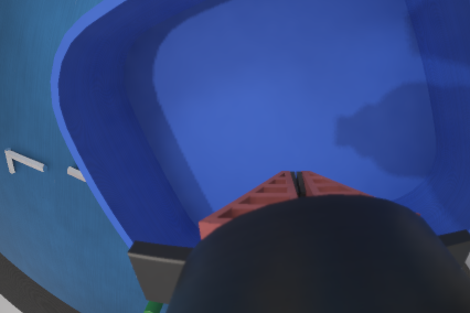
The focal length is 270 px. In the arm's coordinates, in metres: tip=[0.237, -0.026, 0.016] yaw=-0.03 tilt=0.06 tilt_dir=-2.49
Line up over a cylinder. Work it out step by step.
Cylinder: pixel (152, 310)
Spot straight below the gripper: (290, 123)
Error right in the picture ~ -0.152 m
Error up in the picture ~ -0.230 m
Picture right, in the arm's axes = (cos(yaw), sin(yaw)) = (cos(-0.03), sin(-0.03)) = (1.000, -0.030)
Picture up, in the arm's axes = (-sin(yaw), cos(yaw)) = (0.030, 1.000)
Move = error right * picture right + error up * picture up = -0.152 * (1.000, -0.030) + (-0.230) * (0.030, 1.000) = (-0.159, -0.225) m
Target = tip + move = (0.237, -0.026) + (-0.159, -0.225) = (0.078, -0.251) m
Distance to move = sqrt((-0.159)**2 + (-0.225)**2) = 0.276 m
Lined up to begin with (within 0.02 m)? 0.276 >= 0.02, so no
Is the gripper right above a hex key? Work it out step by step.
Hex key: pixel (22, 159)
Spot straight below the gripper: (290, 123)
Error right in the picture ~ -0.288 m
Error up in the picture ~ -0.046 m
Picture right, in the arm's axes = (cos(yaw), sin(yaw)) = (cos(-0.03), sin(-0.03)) = (1.000, -0.030)
Picture up, in the arm's axes = (-sin(yaw), cos(yaw)) = (0.030, 1.000)
Move = error right * picture right + error up * picture up = -0.288 * (1.000, -0.030) + (-0.046) * (0.030, 1.000) = (-0.289, -0.037) m
Target = tip + move = (0.237, -0.026) + (-0.289, -0.037) = (-0.052, -0.063) m
Distance to move = sqrt((-0.289)**2 + (-0.037)**2) = 0.291 m
Lined up (within 0.02 m)? 0.291 >= 0.02, so no
